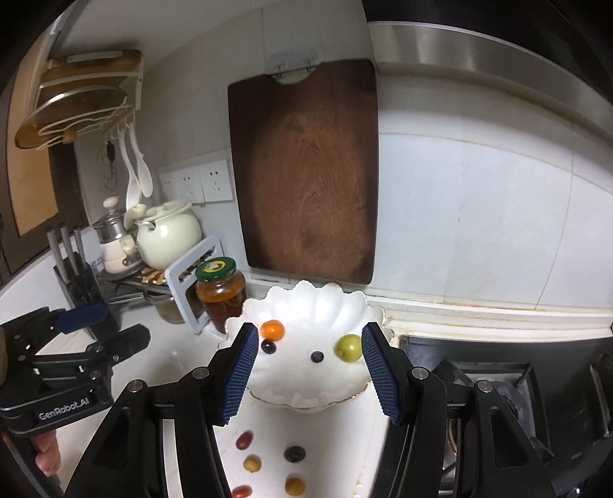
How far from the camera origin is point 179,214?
0.437m

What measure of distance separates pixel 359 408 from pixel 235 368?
11.98 inches

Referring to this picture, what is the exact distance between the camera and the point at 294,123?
33.7 cm

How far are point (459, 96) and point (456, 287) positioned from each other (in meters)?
0.352

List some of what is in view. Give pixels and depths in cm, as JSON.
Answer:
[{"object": "red grape", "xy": [244, 439], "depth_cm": 25.3}, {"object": "green fruit", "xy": [349, 347], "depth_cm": 36.0}, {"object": "white shell-shaped plate", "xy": [307, 303], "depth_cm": 48.8}]

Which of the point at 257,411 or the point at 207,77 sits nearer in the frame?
the point at 257,411

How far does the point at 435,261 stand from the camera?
0.398 meters

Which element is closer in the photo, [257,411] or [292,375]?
[257,411]

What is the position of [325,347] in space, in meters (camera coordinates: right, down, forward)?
(0.029, 0.153, 0.413)

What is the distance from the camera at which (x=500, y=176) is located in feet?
0.916

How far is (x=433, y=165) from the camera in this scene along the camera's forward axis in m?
0.320

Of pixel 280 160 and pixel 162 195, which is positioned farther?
pixel 162 195

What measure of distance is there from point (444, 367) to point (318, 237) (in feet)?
0.999

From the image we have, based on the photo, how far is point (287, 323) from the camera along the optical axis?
46.7 centimetres

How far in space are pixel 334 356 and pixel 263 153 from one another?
0.379m

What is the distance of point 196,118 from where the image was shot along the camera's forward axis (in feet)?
1.335

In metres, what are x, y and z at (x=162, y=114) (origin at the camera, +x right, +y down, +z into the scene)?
(-0.376, -0.379, 0.425)

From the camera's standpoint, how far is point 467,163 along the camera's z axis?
0.966ft
